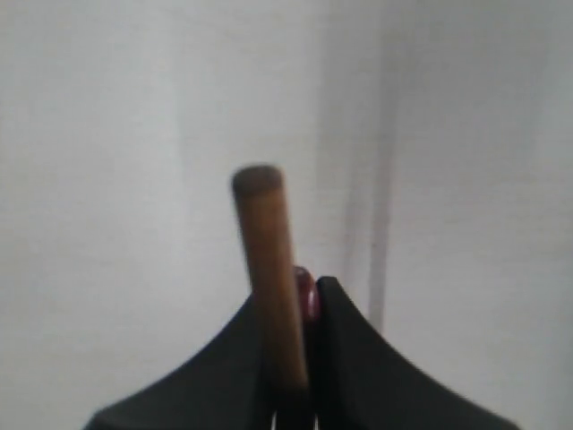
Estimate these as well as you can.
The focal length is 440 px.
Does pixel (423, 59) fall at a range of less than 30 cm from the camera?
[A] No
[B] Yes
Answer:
[B]
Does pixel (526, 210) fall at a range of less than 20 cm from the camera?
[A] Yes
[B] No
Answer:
[A]
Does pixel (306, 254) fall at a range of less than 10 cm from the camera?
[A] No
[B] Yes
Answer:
[A]
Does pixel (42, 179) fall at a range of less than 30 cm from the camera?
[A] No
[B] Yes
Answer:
[B]
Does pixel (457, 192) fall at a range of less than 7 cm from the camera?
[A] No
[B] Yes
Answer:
[A]
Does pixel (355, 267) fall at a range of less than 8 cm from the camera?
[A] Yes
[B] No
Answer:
[B]
